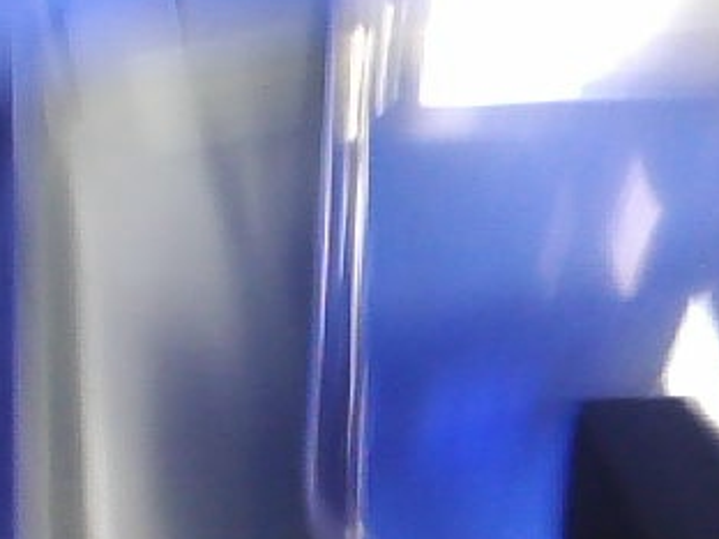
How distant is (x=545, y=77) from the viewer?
12.70 inches

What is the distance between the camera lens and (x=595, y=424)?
0.103 m

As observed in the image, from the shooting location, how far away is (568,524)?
11.1cm

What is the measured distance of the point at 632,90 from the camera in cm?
32.5
